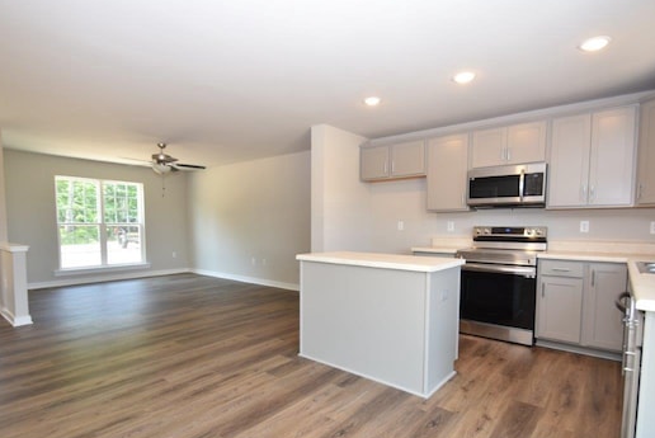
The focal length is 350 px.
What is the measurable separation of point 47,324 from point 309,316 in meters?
3.31

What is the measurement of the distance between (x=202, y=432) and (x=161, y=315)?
2.90m

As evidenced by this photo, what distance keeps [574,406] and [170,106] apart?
168 inches

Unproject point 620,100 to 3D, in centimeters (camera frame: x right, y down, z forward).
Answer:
(264, -106, 318)

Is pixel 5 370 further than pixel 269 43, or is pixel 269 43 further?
pixel 5 370

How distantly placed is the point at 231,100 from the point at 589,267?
3.62m

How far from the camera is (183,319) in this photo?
14.4 ft

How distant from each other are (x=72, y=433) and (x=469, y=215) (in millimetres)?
4021

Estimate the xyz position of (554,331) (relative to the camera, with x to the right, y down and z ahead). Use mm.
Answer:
(2113, 1057, 3203)

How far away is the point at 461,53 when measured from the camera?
2499 millimetres

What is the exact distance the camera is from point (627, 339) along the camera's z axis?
5.97 feet

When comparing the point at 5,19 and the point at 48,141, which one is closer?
the point at 5,19

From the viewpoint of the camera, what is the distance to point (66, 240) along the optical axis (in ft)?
22.3

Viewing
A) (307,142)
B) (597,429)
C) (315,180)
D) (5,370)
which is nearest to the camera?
(597,429)

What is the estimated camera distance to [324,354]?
9.79ft

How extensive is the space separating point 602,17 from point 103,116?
453 centimetres

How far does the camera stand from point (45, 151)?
20.3ft

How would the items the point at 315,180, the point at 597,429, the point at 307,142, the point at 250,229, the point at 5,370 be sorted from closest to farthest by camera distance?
the point at 597,429, the point at 5,370, the point at 315,180, the point at 307,142, the point at 250,229

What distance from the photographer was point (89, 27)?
224 cm

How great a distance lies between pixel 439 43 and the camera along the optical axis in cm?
237

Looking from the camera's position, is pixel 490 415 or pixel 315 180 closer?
pixel 490 415

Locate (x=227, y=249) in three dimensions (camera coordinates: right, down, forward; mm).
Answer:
(-2080, 652, 7423)

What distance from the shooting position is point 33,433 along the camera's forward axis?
2015mm
